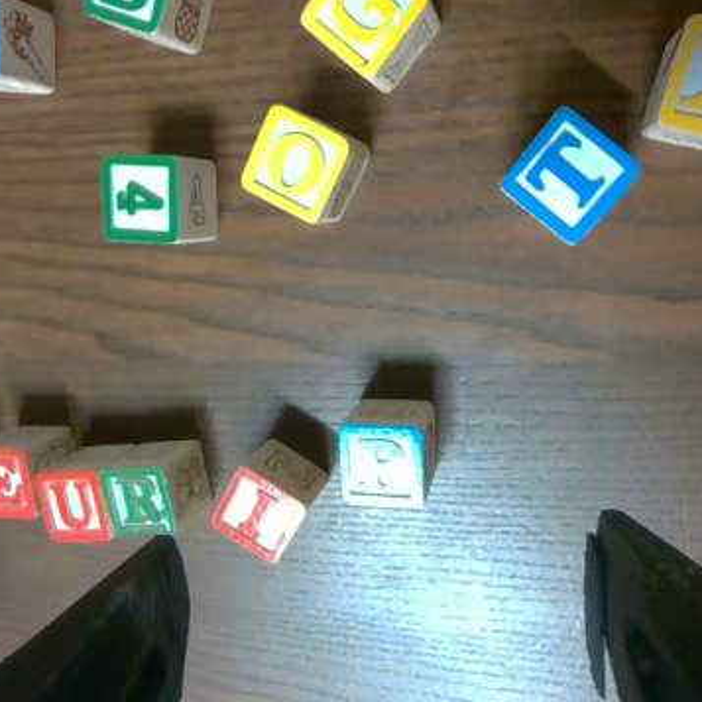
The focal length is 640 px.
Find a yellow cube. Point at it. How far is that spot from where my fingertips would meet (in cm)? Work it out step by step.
Where the fingertips would meet: at (369, 579), depth ≈ 9.5 cm
Yellow cube: at (309, 162), depth ≈ 20.7 cm
Forward = object depth − fingertip depth = 20.7 − 9.5 = 11.2 cm
Right of the fingertips ≈ -2.0 cm
Down from the fingertips ≈ -9.4 cm
Total distance = √(forward² + right² + down²) = √(11.2² + (-2.0)² + (-9.4)²) = 14.8 cm
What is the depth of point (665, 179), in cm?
21.1
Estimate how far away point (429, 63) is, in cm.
22.0
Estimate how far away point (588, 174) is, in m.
0.19
